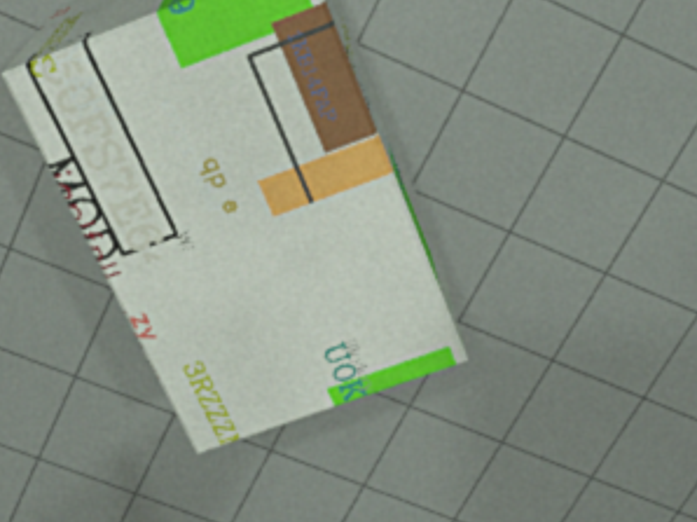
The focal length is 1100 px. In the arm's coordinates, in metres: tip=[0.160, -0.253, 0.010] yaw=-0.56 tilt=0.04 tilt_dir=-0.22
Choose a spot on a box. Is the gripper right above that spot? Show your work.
Box: pixel (239, 183)
Spot straight below the gripper: (254, 225)
Gap right in the picture ≈ -0.003 m
Gap up in the picture ≈ 0.008 m
Picture right, in the arm's axes = (cos(yaw), sin(yaw)) = (cos(-0.56), sin(-0.56)) = (0.847, -0.531)
Picture up, in the arm's axes = (-sin(yaw), cos(yaw)) = (0.531, 0.847)
Move = gap right × picture right + gap up × picture up = -0.003 × (0.847, -0.531) + 0.008 × (0.531, 0.847) = (0.002, 0.008) m
Target = tip + move = (0.160, -0.253) + (0.002, 0.008) = (0.162, -0.245) m
Distance to move = √(0.002² + 0.008²) = 0.008 m
Lined up (within 0.02 m)? 0.008 < 0.02, so yes
